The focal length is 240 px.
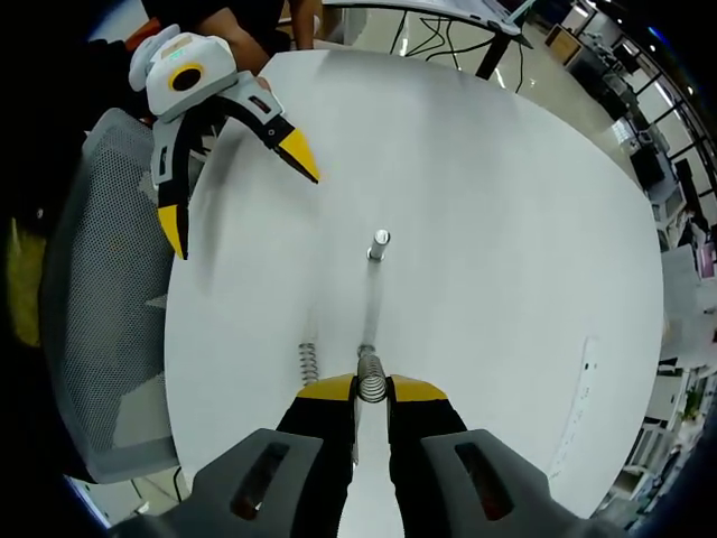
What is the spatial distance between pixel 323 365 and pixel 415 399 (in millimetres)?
143

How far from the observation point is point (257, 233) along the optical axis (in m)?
0.224

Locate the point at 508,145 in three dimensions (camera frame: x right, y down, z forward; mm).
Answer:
(207, -188, 267)

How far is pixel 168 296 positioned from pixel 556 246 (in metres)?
0.497

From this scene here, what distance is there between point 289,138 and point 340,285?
0.456 feet

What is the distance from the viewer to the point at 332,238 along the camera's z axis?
22.8cm

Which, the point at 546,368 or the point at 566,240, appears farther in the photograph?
the point at 566,240

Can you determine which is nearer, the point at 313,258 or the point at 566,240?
the point at 313,258

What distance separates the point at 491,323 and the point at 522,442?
0.618 ft

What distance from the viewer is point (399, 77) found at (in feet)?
0.901

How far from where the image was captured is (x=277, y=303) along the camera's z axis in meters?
0.215

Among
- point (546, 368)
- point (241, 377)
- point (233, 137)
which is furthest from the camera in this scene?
point (233, 137)

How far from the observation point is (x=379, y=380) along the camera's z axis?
11.5 cm

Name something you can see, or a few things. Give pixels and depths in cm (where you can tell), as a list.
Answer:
- mesh chair [106,336]
- spring [369,380]: 11.6 cm

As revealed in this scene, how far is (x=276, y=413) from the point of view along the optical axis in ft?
0.648

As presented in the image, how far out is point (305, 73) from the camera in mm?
268

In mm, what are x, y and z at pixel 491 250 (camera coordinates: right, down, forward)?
(137, -25, 238)

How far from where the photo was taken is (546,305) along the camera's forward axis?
0.233m
